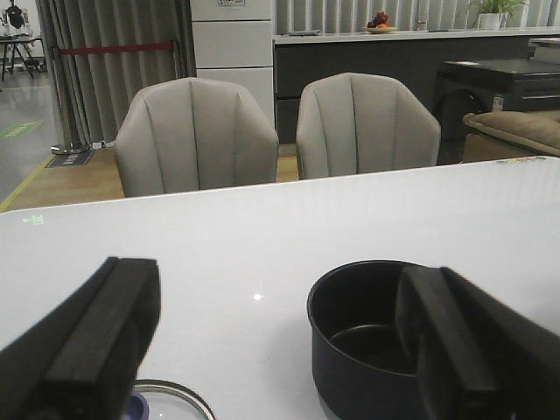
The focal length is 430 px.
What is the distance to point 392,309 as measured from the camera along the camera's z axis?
0.49 meters

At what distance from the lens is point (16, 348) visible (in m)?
0.08

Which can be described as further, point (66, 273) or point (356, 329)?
point (66, 273)

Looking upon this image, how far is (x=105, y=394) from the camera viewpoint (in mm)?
78

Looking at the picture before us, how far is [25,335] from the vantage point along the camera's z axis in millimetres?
80

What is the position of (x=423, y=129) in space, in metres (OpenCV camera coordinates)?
(0.434, -0.192, 1.318)

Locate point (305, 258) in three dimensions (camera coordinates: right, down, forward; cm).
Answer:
(3.9, 10.1, 65.8)

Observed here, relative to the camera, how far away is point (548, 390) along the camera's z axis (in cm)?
6.8

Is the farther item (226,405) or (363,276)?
(363,276)

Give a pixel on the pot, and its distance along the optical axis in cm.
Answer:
[367, 368], 34.2 cm

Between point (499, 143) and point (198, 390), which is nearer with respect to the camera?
point (198, 390)

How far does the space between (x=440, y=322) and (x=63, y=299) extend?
1.950 feet

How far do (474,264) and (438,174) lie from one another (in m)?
0.38

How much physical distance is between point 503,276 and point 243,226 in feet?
1.35

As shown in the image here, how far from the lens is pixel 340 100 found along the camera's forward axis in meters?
1.34

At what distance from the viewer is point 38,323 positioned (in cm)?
8.3

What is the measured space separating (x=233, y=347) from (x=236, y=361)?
0.072 ft

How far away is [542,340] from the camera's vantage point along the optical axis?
0.250 ft
